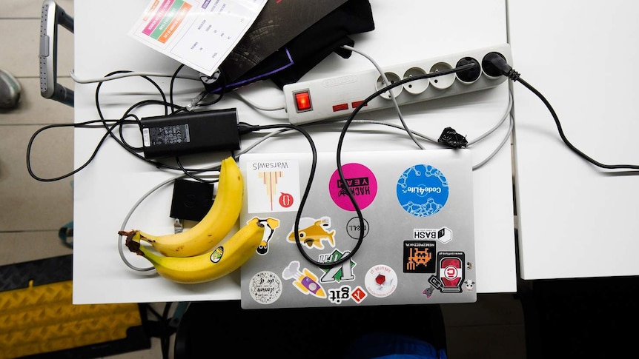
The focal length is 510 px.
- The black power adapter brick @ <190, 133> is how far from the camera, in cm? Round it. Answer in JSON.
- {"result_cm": 79}
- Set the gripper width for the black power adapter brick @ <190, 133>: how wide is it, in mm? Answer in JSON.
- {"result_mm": 64}
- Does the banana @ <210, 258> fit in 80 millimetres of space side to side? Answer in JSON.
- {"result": true}
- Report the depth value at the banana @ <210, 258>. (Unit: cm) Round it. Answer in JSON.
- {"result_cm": 75}
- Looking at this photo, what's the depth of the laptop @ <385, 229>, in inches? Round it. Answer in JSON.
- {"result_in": 30}
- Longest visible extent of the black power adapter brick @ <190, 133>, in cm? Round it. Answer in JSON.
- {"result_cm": 15}
